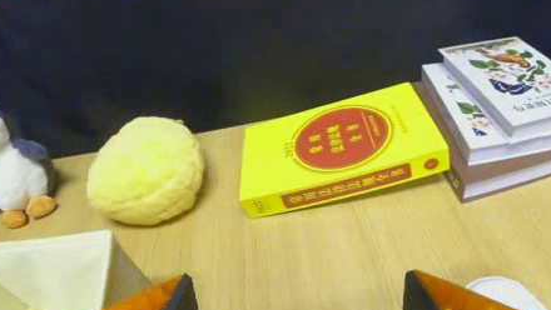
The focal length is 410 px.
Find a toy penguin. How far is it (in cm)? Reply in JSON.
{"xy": [11, 163], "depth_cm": 52.2}
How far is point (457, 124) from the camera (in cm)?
49.7
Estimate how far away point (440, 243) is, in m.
0.413
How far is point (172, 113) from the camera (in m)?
0.801
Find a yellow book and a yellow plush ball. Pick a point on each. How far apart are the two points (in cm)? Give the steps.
Yellow book: pixel (362, 144), depth ≈ 50.5 cm
Yellow plush ball: pixel (145, 178), depth ≈ 46.6 cm
Offset in the image plane ≈ 26.7 cm
Depth offset = 50.5 - 46.6 = 3.9 cm
Straight-line distance = √(offset in the image plane² + depth offset²) = √(26.7² + 3.9²) = 27.0 cm
